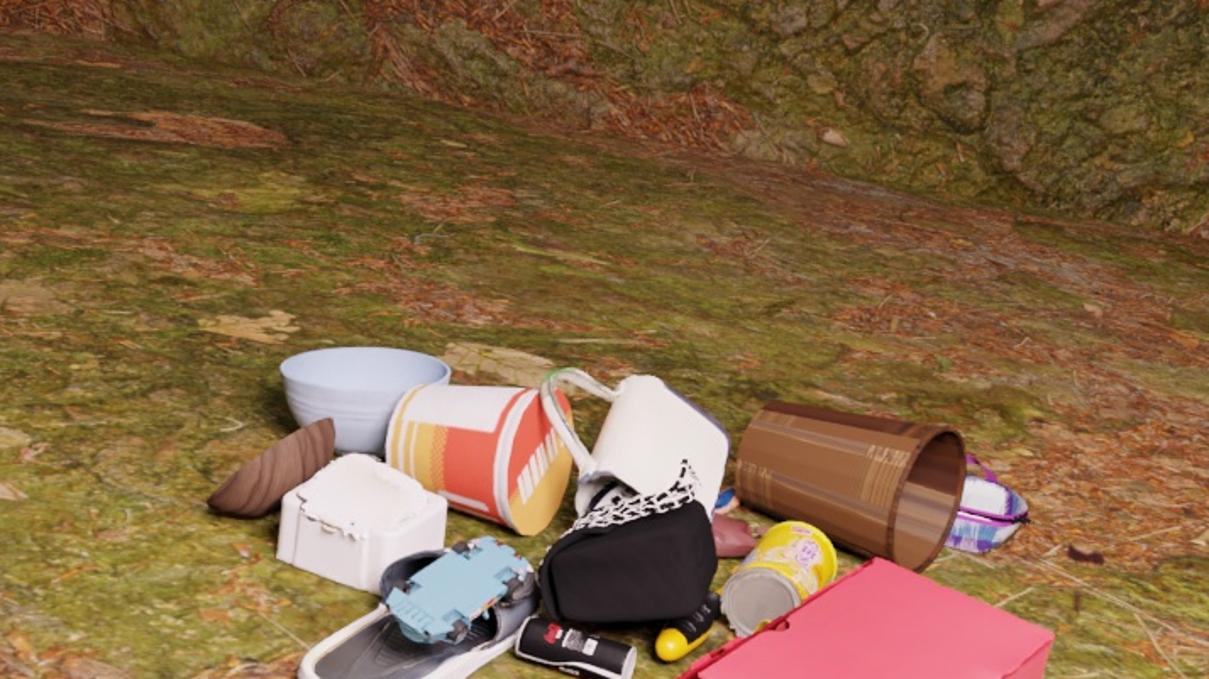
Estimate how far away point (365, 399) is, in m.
1.352
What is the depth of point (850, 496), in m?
1.304
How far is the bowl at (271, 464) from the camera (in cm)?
123.1
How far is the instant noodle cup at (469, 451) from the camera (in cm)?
130.6
